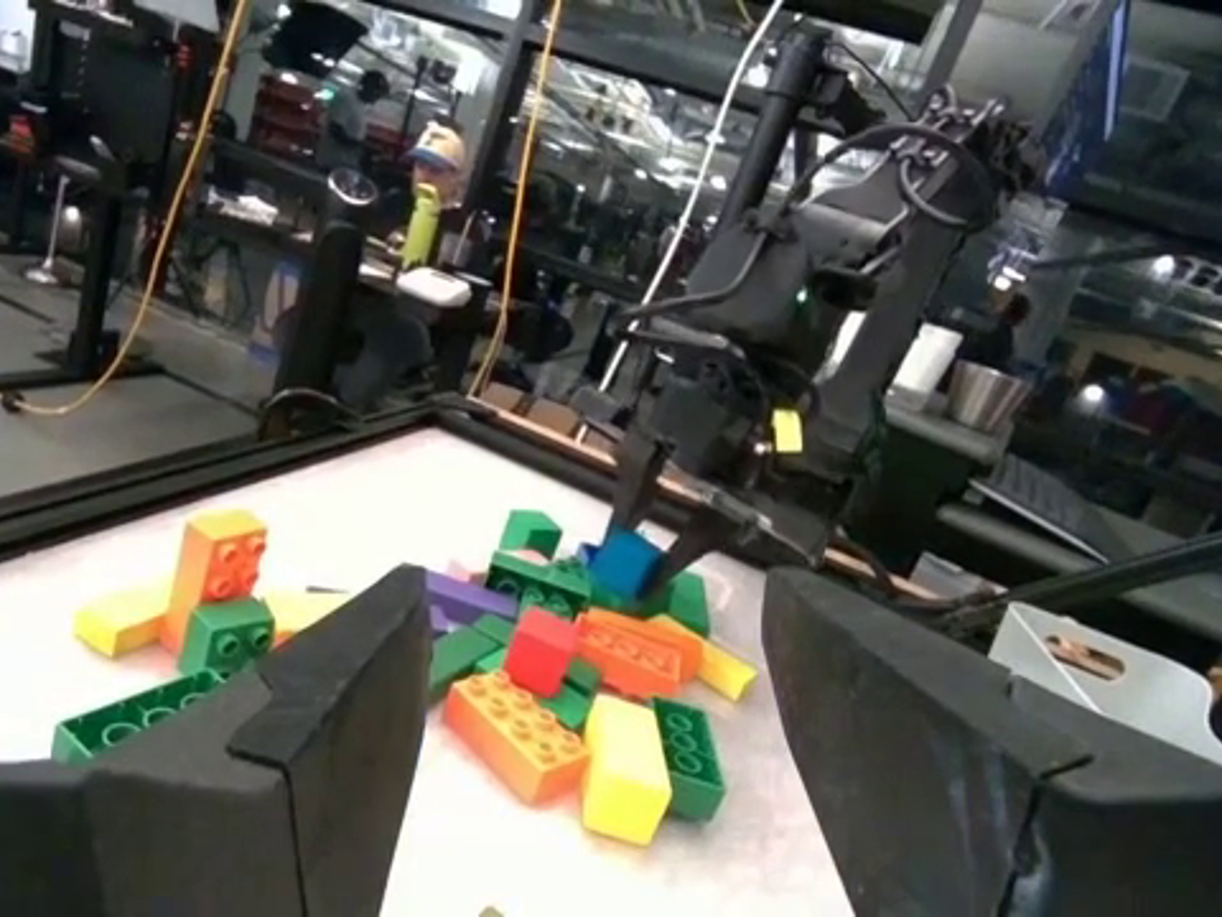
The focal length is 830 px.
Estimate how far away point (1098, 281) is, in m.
3.185
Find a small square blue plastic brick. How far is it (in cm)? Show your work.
Location: (627, 559)
Edge pixels: (606, 590), (639, 535)
Size in the image = √((639 - 606)² + (590 - 535)²) = 64 px
True size ≈ 4.0 cm
Depth = focal length × true size / size in the image = 830 × 4.0 / 64 = 51.9 cm
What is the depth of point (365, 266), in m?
2.045
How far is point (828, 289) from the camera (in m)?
0.491
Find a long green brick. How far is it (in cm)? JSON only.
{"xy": [467, 645], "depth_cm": 43.4}
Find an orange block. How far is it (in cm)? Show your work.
Location: (495, 717)
Edge pixels: (463, 681), (571, 789)
Size in the image = √((571 - 463)² + (789 - 681)²) = 153 px
True size ≈ 6.9 cm
Depth = focal length × true size / size in the image = 830 × 6.9 / 153 = 37.4 cm
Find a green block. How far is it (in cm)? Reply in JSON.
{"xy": [683, 724], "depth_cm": 41.5}
